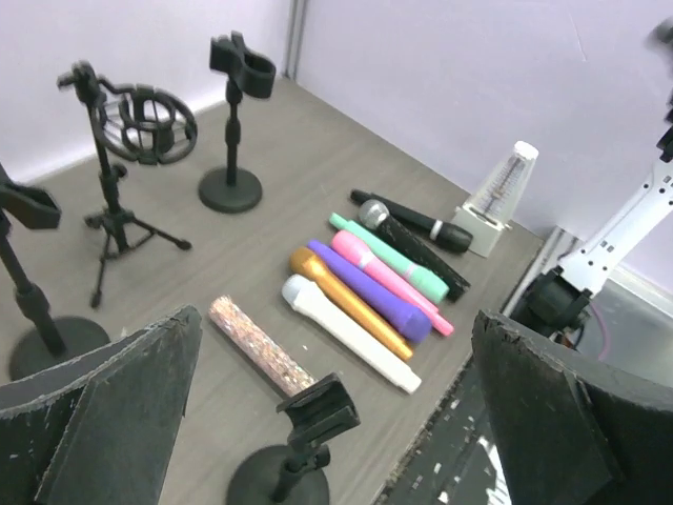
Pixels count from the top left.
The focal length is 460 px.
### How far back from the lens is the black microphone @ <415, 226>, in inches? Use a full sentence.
The camera's distance to the black microphone @ <415, 226> comes out to 32.3 inches.

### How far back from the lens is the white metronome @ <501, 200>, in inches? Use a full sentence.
The camera's distance to the white metronome @ <501, 200> comes out to 30.6 inches.

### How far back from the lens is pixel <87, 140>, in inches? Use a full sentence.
The camera's distance to pixel <87, 140> comes out to 31.5 inches.

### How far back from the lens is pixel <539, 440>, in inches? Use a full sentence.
The camera's distance to pixel <539, 440> comes out to 3.8 inches.

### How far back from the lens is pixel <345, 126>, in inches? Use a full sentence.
The camera's distance to pixel <345, 126> comes out to 39.9 inches.

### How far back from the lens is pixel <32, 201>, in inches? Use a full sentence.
The camera's distance to pixel <32, 201> comes out to 13.7 inches.

